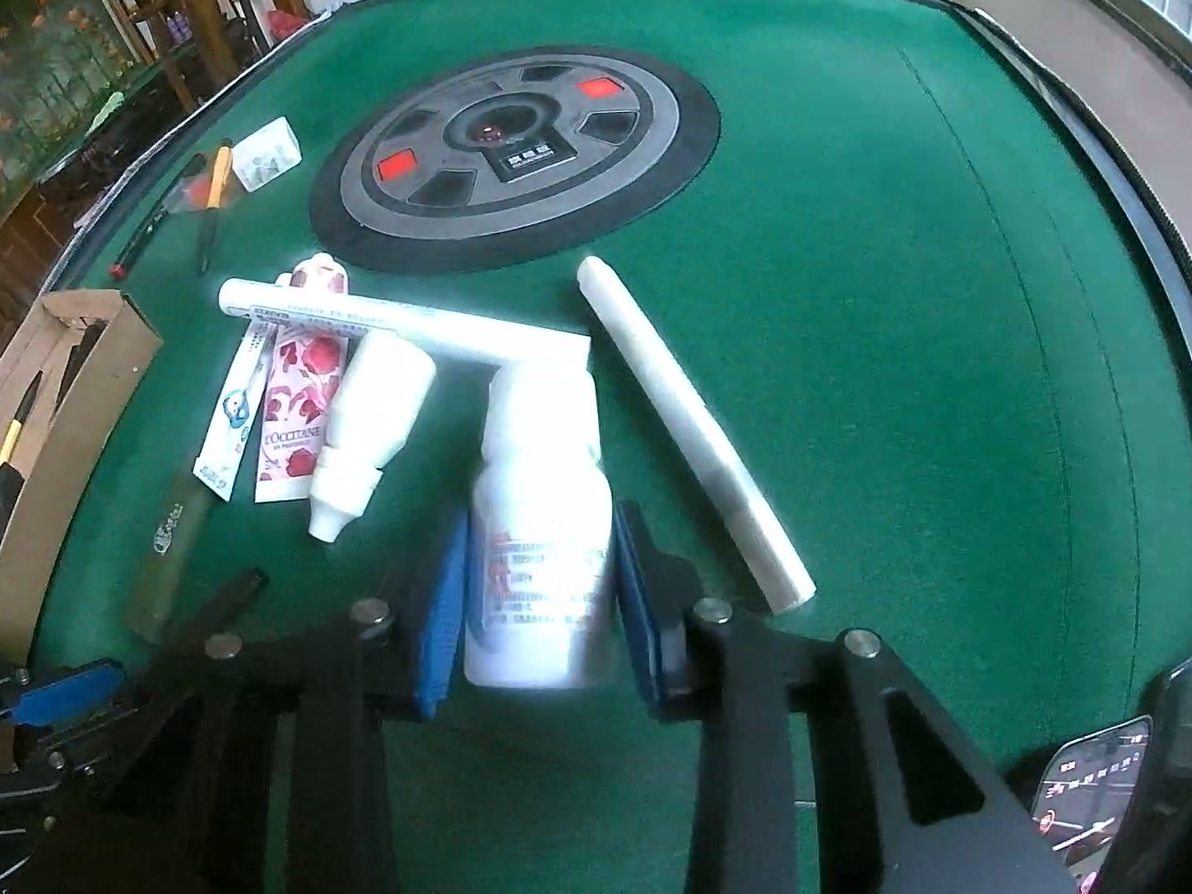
Plotting raw top-origin pixel (x, y) centers on a standard y-up chart, which point sits nearer the chart's top, the white bottle at pixel 538,628 or the long white tube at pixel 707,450?
[A] the long white tube [B] the white bottle
=> B
Sweeping a ruler's edge bottom-to-top across the picture, which object does it meet first, the white bottle at pixel 538,628 or the long white tube?
[A] the white bottle [B] the long white tube
=> A
